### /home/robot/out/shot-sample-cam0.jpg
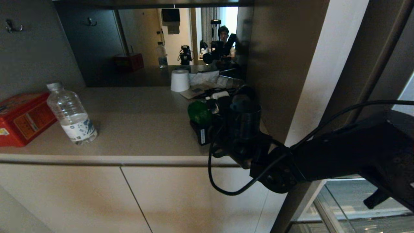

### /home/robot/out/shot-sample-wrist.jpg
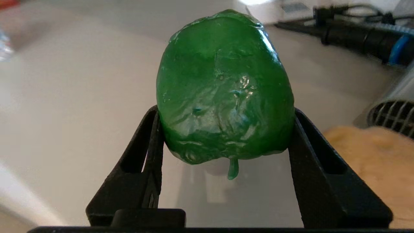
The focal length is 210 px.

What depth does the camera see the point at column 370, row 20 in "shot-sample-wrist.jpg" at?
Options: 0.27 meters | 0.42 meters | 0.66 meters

0.27 meters

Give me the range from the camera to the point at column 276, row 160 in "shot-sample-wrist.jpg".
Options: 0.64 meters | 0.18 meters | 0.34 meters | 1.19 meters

0.18 meters

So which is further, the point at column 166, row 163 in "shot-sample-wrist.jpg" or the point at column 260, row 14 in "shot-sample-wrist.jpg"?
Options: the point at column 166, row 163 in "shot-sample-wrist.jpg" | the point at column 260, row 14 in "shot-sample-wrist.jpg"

the point at column 260, row 14 in "shot-sample-wrist.jpg"

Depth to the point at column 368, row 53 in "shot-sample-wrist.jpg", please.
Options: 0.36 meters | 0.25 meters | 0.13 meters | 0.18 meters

0.25 meters

